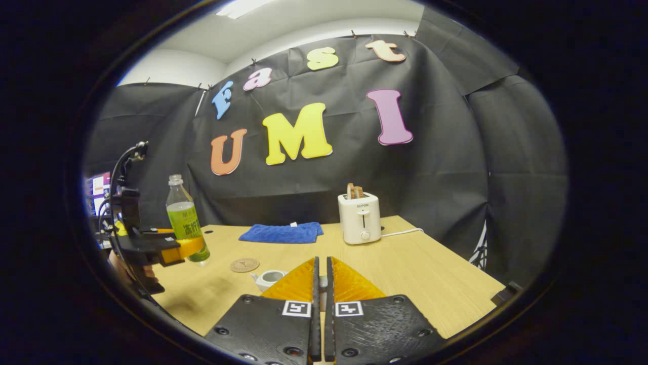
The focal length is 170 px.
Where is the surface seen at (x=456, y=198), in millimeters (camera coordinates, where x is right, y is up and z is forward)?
(611, -3, 569)

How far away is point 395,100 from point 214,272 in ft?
3.28

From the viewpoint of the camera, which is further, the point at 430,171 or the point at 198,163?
the point at 198,163

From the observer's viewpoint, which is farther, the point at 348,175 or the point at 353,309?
the point at 348,175

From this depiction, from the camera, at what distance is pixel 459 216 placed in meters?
0.56

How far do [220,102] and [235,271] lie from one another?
138.3cm

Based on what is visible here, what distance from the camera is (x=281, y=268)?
40.3 cm

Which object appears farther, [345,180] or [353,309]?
[345,180]

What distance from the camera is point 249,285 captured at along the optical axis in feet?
1.01

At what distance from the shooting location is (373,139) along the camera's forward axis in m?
0.66

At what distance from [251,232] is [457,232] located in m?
0.98

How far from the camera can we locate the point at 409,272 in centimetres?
29.8

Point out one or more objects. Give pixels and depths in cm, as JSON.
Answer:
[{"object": "folded blue cloth", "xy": [282, 232], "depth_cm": 68.3}, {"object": "round brown coaster", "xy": [244, 264], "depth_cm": 41.1}]

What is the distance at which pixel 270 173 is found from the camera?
2.739 ft

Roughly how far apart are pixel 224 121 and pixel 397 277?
1.34 meters

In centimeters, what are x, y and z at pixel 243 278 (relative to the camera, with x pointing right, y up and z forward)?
(-19.6, -22.7, 33.6)

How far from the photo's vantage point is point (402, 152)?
63.6 cm

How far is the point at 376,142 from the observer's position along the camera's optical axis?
25.85 inches
